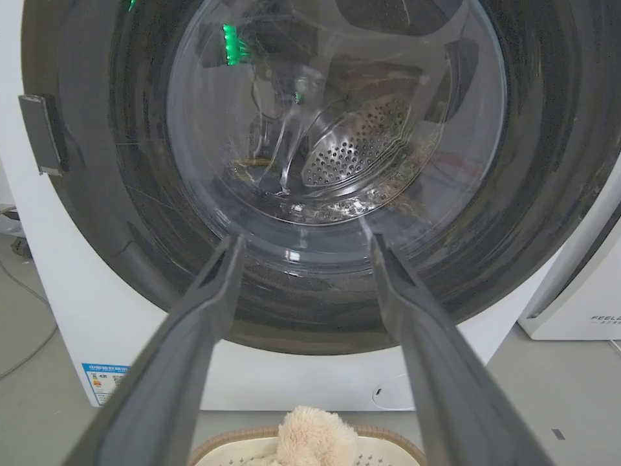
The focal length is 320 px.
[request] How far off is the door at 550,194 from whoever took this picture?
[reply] About 0.287 m
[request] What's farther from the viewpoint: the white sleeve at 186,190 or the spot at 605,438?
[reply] No white sleeve in view
